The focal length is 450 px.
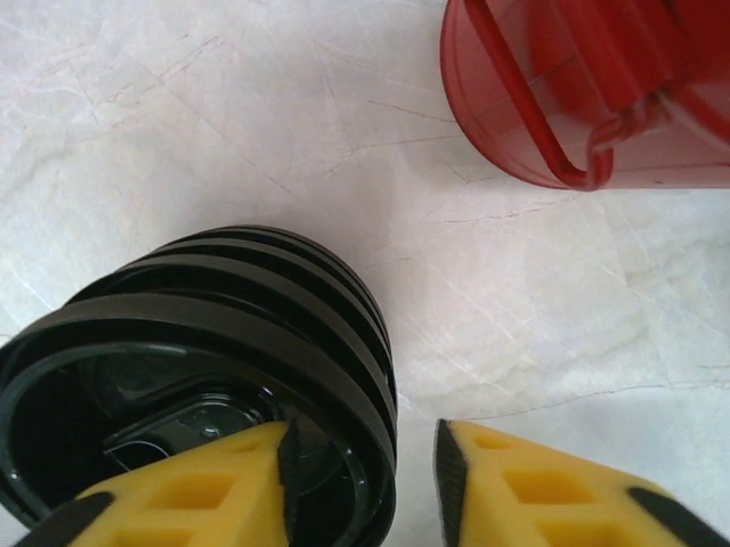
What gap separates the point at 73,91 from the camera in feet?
0.481

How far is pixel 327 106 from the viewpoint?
0.149m

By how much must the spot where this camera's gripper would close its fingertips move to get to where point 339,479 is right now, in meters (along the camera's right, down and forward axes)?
(-0.006, 0.012, 0.011)

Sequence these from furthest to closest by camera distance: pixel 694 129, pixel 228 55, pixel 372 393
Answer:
1. pixel 228 55
2. pixel 372 393
3. pixel 694 129

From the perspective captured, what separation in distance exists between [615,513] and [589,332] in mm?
120

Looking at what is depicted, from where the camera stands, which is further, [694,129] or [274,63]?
[274,63]

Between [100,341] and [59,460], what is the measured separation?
0.047 metres

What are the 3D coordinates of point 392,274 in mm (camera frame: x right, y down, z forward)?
(12, 0, 160)

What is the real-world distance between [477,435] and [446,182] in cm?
9.6

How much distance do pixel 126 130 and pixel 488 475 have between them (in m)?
0.150

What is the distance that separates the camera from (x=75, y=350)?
76 millimetres

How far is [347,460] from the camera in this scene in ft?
0.284

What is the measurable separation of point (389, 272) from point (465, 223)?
3.2 centimetres

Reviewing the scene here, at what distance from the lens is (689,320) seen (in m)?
0.165

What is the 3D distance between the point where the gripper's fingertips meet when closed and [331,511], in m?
0.024

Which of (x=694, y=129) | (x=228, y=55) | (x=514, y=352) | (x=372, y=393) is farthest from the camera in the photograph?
(x=514, y=352)

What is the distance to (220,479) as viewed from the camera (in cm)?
7.0

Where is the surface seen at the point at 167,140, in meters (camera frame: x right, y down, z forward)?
(-0.065, -0.045, 0.150)

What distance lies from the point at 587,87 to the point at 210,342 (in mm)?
75

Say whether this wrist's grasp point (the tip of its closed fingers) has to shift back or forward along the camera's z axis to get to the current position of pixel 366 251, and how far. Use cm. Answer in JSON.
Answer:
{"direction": "forward", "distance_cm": 6.5}

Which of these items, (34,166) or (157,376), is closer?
(157,376)

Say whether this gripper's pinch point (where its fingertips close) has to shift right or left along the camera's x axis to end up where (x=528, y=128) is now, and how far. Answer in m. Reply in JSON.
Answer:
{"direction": "right", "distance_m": 0.033}

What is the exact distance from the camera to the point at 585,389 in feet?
0.554

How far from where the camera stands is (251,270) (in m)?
0.095

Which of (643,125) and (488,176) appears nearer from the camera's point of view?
(643,125)

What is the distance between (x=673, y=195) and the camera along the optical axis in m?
0.156

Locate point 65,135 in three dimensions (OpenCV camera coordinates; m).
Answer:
(-0.099, -0.047, 0.149)
